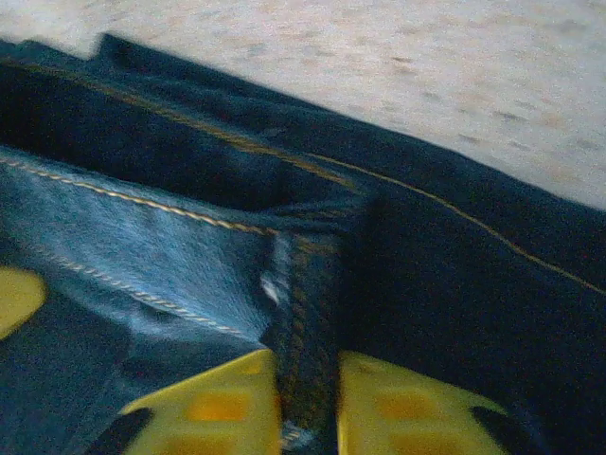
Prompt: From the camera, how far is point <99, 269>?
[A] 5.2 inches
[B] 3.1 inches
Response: [A]

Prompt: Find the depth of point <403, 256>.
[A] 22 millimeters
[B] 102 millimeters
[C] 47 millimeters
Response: [B]

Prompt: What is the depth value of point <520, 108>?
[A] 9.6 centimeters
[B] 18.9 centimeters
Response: [A]

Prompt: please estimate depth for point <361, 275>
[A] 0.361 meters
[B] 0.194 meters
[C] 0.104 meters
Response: [C]

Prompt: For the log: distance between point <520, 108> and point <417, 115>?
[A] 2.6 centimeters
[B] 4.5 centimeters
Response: [A]

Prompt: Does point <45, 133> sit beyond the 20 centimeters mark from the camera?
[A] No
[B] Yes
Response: [A]

